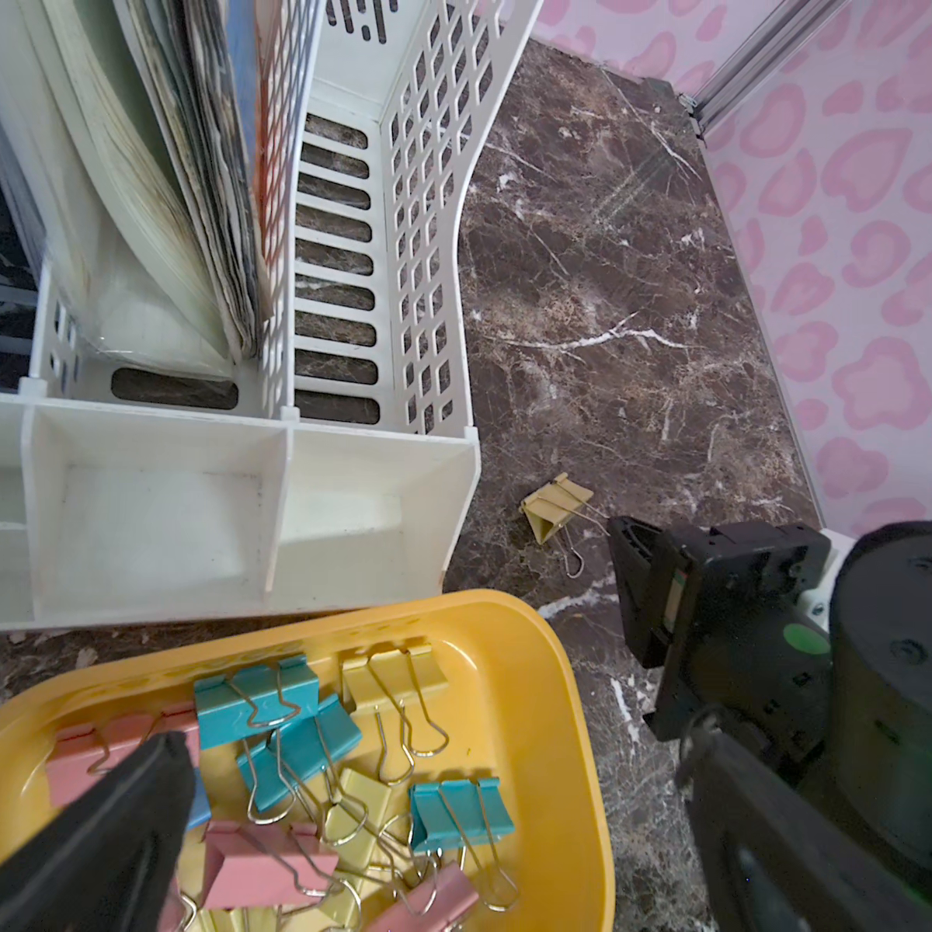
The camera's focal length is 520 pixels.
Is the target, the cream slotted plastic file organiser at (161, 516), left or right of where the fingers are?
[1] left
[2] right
[1]
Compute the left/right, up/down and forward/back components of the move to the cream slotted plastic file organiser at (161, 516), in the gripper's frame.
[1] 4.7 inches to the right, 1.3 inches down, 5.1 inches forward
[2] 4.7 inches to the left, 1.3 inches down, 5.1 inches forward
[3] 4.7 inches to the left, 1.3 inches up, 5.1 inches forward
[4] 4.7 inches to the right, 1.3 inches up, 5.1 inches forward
[2]
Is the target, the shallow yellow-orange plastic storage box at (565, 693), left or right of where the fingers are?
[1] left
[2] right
[2]
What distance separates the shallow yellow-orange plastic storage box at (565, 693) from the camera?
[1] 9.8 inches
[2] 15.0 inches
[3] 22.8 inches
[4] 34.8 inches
[1]
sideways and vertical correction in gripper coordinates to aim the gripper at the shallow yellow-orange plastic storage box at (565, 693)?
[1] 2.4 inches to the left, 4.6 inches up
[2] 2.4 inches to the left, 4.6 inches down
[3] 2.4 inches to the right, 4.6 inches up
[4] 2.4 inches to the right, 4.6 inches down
[4]
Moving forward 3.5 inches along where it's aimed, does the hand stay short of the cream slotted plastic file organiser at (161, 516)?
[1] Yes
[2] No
[1]
